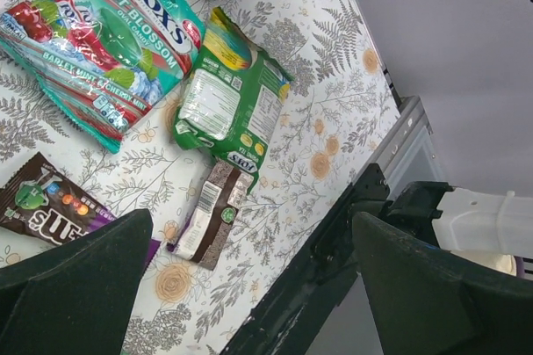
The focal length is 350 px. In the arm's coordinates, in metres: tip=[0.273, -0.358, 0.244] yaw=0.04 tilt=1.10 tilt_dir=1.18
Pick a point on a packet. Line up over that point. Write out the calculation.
Packet: at (107, 37)
Where the gripper would land: (104, 208)
Gap right in the picture ≈ -0.013 m
Gap up in the picture ≈ 0.148 m
Picture right, in the arm's axes = (cos(yaw), sin(yaw)) = (cos(0.04), sin(0.04)) = (0.999, 0.040)
Picture up, in the arm's axes = (-sin(yaw), cos(yaw)) = (-0.040, 0.999)
Move = gap right · picture right + gap up · picture up = -0.013 · (0.999, 0.040) + 0.148 · (-0.040, 0.999) = (-0.019, 0.147) m
Target = tip + move = (0.273, -0.358) + (-0.019, 0.147) = (0.254, -0.211) m
Length of the move = √((-0.019)² + 0.147²) = 0.148 m
Lined up before the move (within 0.02 m)? 0.148 ≥ 0.02, so no
